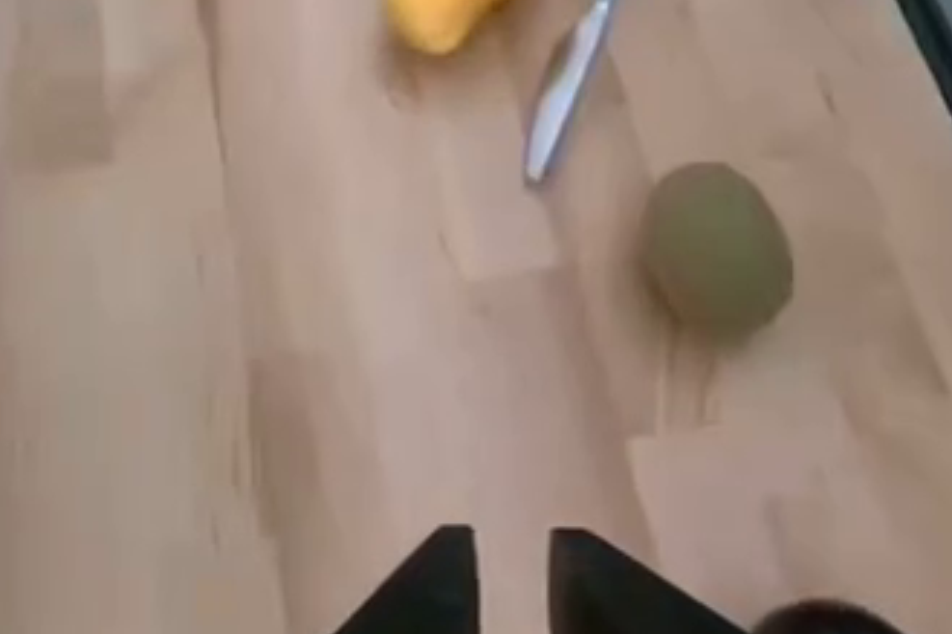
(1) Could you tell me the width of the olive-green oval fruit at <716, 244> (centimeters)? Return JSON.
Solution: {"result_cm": 5.1}
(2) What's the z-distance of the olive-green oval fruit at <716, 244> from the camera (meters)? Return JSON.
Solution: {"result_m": 0.354}
